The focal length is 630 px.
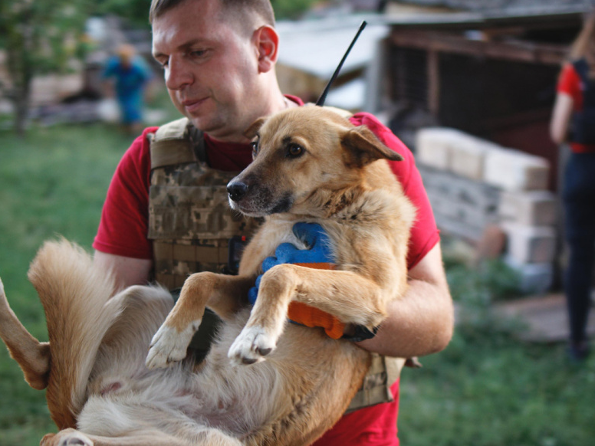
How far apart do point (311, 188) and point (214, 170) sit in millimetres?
352

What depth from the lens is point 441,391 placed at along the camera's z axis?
4888 millimetres

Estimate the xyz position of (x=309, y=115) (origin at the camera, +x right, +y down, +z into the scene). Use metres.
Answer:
(0.04, -0.37, 2.21)

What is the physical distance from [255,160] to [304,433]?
2.85 ft

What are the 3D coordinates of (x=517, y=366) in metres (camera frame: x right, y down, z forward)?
(1.77, 1.15, 5.15)

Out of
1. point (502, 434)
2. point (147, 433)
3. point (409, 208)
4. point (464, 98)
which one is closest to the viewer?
point (147, 433)

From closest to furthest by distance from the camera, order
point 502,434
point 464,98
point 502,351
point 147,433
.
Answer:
point 147,433 → point 502,434 → point 502,351 → point 464,98

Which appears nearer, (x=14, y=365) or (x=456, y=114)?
(x=14, y=365)

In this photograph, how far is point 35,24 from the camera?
12087 mm

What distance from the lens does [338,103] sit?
1096 cm

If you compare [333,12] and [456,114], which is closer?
[456,114]

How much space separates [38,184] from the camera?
9453mm

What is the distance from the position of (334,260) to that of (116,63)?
12.4m

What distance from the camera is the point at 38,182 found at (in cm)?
958

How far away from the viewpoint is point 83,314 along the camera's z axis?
2.00 meters

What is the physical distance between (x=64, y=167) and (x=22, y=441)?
7373 mm

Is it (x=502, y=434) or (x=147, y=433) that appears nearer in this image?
(x=147, y=433)

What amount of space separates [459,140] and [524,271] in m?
1.76

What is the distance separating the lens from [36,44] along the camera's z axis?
12.3 meters

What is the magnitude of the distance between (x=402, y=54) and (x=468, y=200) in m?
2.64

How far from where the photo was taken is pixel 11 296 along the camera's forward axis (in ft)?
18.2

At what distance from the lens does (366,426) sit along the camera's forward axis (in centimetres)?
209

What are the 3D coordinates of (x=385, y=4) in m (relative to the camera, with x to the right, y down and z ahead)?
(1.75, -4.37, 12.84)
